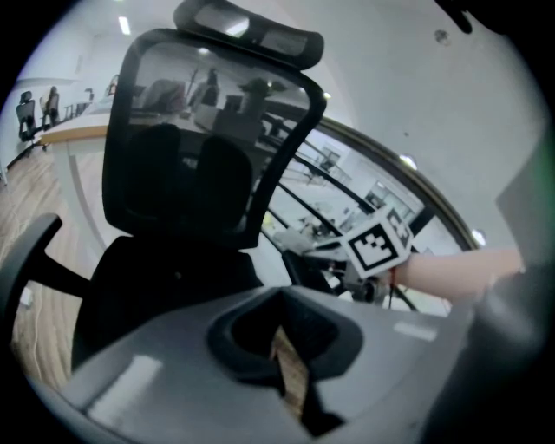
extra depth of the spot at pixel 314,250 over the spot at pixel 372,231 (inches) = 5
lens-to-spot at pixel 272,111 distance (inches) = 10
the spot at pixel 377,203 camera distance (inches) = 170
